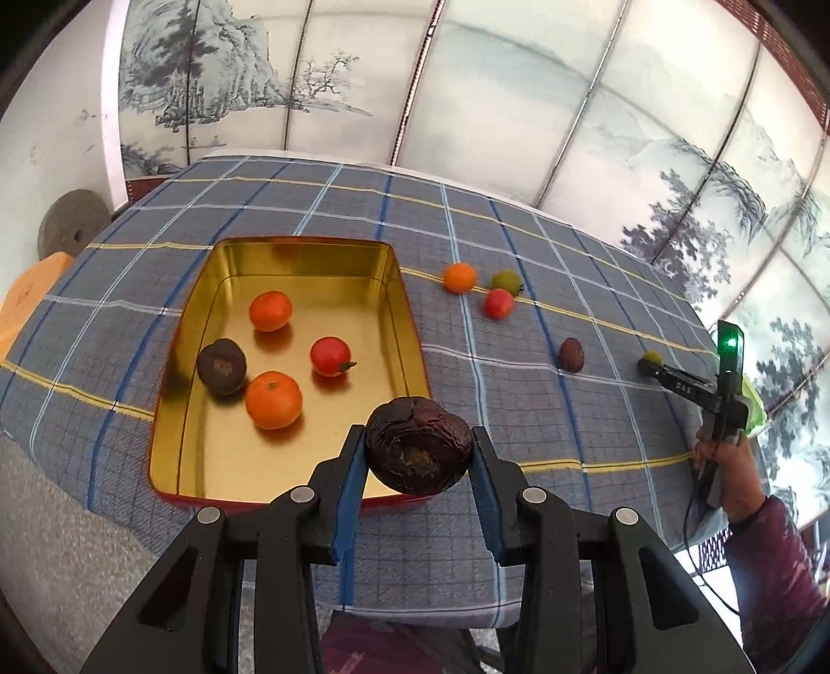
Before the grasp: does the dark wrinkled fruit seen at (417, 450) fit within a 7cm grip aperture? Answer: yep
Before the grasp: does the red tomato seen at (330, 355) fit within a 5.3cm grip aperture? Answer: yep
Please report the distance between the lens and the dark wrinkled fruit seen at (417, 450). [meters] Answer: 0.099m
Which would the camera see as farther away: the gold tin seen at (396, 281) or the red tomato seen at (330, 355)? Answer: the gold tin
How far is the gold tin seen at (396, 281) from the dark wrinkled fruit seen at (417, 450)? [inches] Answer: 8.3in
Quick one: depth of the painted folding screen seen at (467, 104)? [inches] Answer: 28.7in
